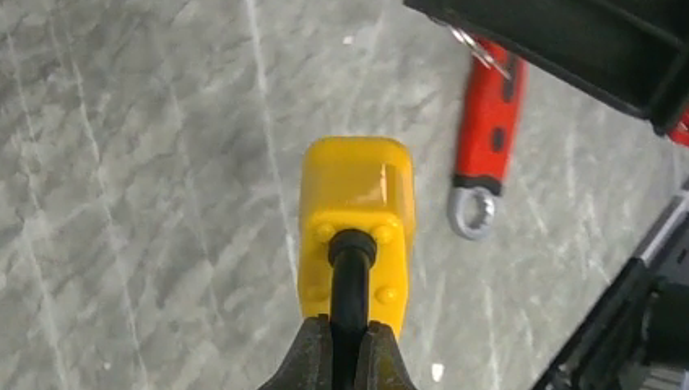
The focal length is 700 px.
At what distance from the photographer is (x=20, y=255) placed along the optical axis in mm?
244

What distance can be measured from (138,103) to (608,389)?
375 mm

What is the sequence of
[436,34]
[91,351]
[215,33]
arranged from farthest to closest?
[436,34] → [215,33] → [91,351]

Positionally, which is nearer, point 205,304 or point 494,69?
point 205,304

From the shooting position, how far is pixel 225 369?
11.63 inches

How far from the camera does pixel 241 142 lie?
295 millimetres

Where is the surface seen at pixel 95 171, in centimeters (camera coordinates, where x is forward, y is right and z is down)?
(25.9, -8.9, -0.8)

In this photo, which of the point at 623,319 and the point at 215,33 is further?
the point at 623,319

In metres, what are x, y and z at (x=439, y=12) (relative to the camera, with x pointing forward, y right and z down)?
(0.209, 0.028, -0.053)

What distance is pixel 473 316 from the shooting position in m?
0.395

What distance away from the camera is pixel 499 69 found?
14.66 inches

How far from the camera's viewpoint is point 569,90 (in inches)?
17.34

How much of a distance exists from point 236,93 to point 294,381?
204 millimetres

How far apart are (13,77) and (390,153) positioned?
0.142 metres

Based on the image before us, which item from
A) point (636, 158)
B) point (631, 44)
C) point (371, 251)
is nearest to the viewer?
point (371, 251)

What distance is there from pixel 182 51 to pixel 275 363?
0.138 meters

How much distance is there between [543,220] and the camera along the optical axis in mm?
431

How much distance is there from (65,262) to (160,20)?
0.096m

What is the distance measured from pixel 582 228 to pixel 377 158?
330 millimetres

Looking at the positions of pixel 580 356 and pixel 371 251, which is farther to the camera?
pixel 580 356

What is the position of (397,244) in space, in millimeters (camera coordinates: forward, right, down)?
(159, 12, 11)

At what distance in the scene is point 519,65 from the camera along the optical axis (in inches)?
15.09

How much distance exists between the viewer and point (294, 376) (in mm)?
105
